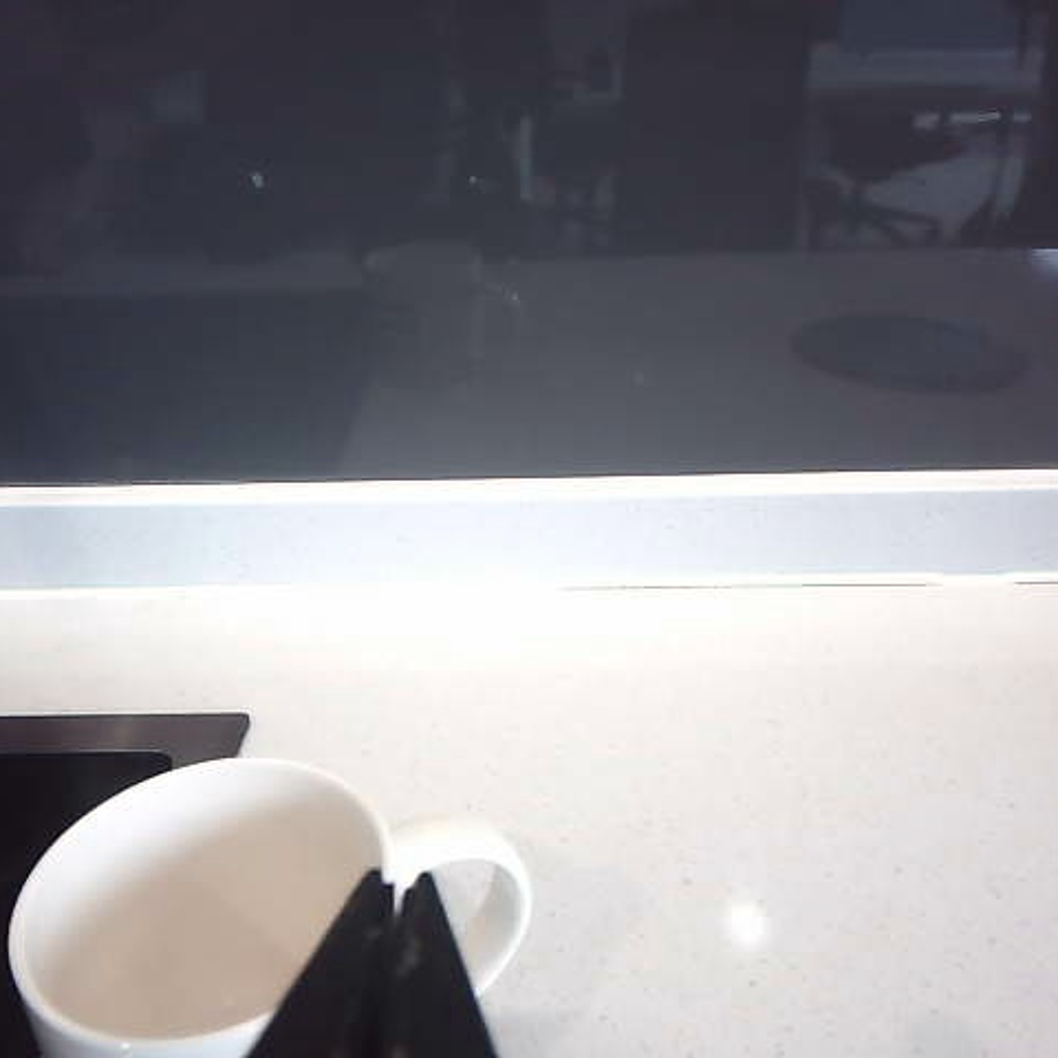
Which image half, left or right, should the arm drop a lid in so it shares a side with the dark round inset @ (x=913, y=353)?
Right.

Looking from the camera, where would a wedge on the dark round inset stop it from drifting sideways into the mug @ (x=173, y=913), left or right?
Left.

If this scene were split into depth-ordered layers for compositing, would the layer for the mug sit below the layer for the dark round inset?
No.

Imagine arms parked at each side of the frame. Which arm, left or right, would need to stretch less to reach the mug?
Left.

